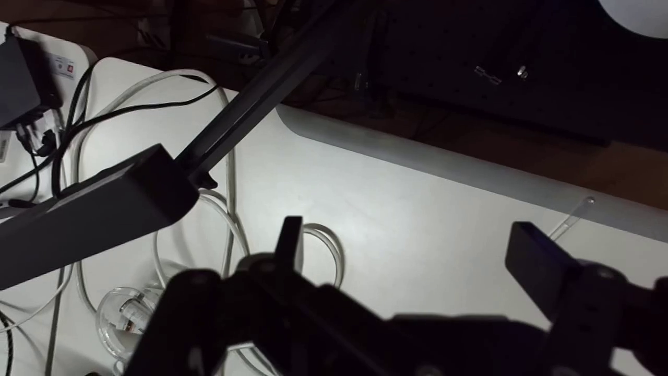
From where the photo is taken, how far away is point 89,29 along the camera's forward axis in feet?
4.994

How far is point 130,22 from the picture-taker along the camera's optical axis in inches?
58.38

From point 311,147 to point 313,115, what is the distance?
4.9cm

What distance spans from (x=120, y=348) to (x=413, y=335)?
0.624 metres

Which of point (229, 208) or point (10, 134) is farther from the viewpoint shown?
point (10, 134)

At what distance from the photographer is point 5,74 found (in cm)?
60.3

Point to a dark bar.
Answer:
[104, 208]

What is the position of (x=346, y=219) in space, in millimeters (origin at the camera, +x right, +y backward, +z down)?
(15, -526, 41)

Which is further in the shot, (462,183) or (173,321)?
(462,183)

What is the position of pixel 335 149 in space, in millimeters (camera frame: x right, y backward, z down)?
(0, -519, -55)

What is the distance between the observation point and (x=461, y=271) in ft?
1.628

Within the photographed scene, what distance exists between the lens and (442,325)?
0.094 metres

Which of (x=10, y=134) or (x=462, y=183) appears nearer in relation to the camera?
(x=462, y=183)

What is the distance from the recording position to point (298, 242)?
140mm

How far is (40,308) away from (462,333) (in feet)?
2.697

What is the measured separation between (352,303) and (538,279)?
83 millimetres

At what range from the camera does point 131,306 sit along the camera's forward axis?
559mm

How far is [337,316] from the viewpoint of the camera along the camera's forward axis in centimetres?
8.7
